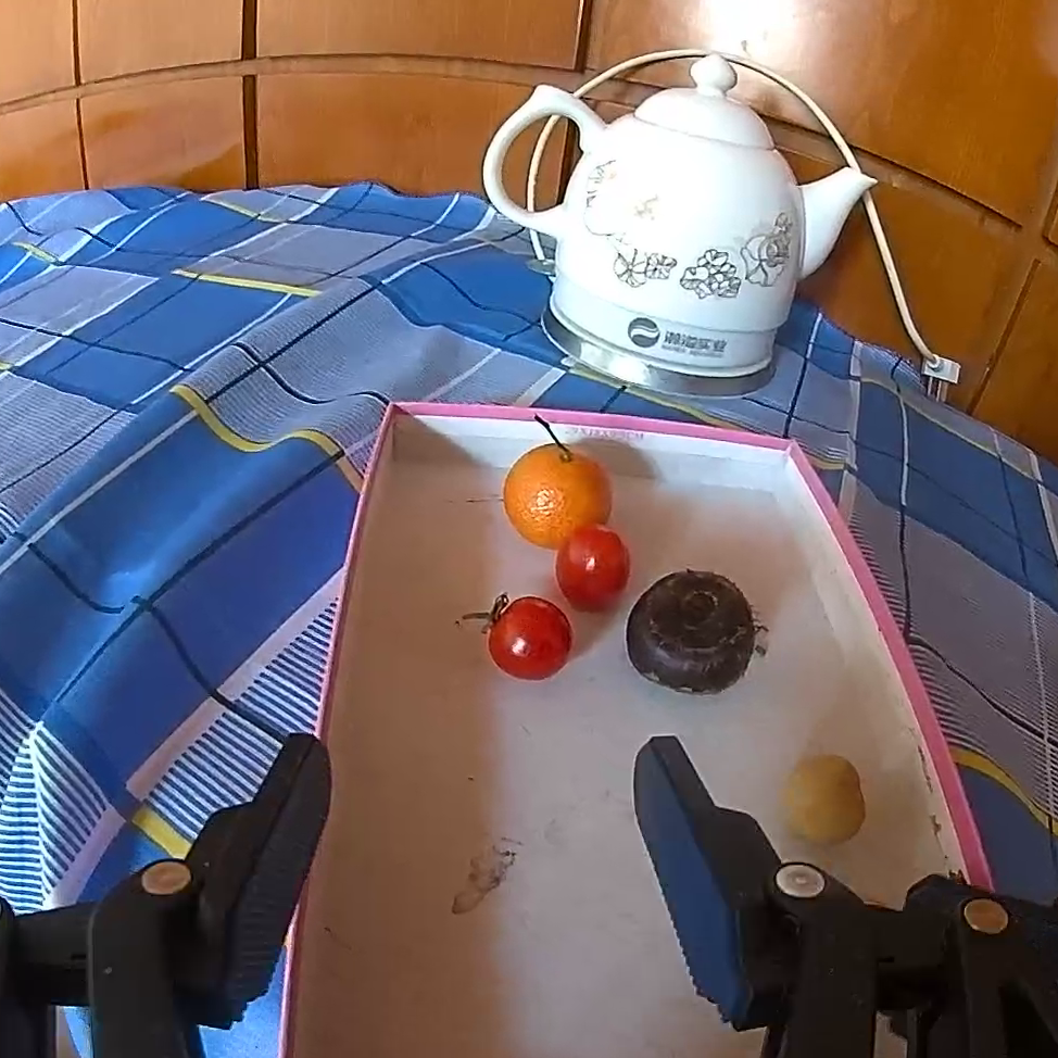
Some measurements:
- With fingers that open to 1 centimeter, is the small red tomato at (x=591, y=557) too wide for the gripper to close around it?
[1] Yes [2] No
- 1
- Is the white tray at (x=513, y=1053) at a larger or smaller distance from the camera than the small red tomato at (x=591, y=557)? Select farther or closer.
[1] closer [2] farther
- 1
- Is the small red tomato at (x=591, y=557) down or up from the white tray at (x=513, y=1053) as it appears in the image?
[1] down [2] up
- 2
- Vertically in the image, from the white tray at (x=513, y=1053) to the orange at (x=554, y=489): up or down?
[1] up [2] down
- 1
